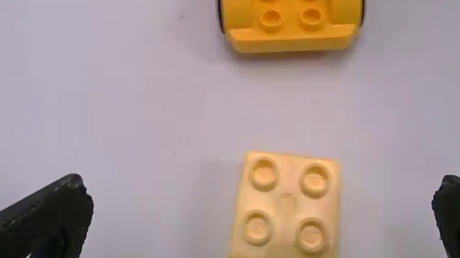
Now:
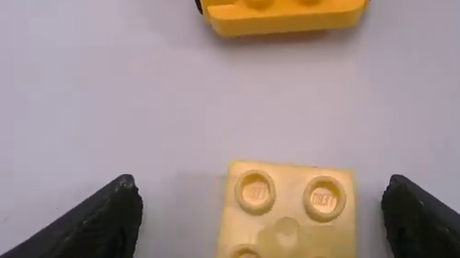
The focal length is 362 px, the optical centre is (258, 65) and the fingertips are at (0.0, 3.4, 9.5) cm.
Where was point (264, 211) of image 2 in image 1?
[270, 189]
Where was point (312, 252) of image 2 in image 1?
[306, 219]
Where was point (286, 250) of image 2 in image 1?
[286, 217]
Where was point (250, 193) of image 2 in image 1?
[260, 174]
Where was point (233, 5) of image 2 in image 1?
[249, 29]
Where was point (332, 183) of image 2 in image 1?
[321, 169]
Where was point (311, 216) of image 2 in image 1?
[305, 192]
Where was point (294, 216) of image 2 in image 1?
[292, 192]
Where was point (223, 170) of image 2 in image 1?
[239, 159]
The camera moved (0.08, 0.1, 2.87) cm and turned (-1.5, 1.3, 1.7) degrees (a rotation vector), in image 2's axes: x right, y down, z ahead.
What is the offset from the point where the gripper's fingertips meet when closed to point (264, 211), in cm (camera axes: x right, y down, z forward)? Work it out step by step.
Match in image 1: (270, 189)
Lens distortion: small
Corrected for the turn = (270, 189) rotated by (1.5, -1.3, -1.7) degrees = (265, 178)
Disparity in y = 178 - 211 = -33 px
Pixels from centre = 178 - 65 = 113 px
Depth = (focal length * move down - pixels from centre * move ahead) / disparity = (362 * 0.1 - 113 * 2.87) / (-33) = (36.2 - 324.31) / (-33) = -288.11 / (-33) = 8.7 cm
Right of the camera = (x - centre x) * depth / focal length = (264 - 258) * 8.7 / 362 = 0.1 cm
Down from the camera = (y - centre y) * depth / focal length = (211 - 65) * 8.7 / 362 = 3.5 cm
Offset = (right, down, depth) - fingertips = (0.1, 3.5, 8.7) - (0.0, 3.4, 9.5) = (0.1, 0.1, -0.8) cm
If I closed now, would that point be between the fingertips? yes
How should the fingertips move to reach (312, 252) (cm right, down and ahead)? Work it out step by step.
Match in image 1: (306, 219)
Lens distortion: small
Corrected for the turn = (306, 219) rotated by (1.5, -1.3, -1.7) degrees = (302, 206)
Disparity in y = 206 - 252 = -46 px
Pixels from centre = 206 - 65 = 141 px
Depth = (focal length * move down - pixels from centre * move ahead) / disparity = (362 * 0.1 - 141 * 2.87) / (-46) = (36.2 - 404.67) / (-46) = -368.47 / (-46) = 8.0 cm
Right of the camera = (x - centre x) * depth / focal length = (312 - 258) * 8.0 / 362 = 1.2 cm
Down from the camera = (y - centre y) * depth / focal length = (252 - 65) * 8.0 / 362 = 4.1 cm
Offset = (right, down, depth) - fingertips = (1.2, 4.1, 8.0) - (0.0, 3.4, 9.5) = (1.2, 0.7, -1.5) cm
If I closed now, would that point be between the fingertips? yes
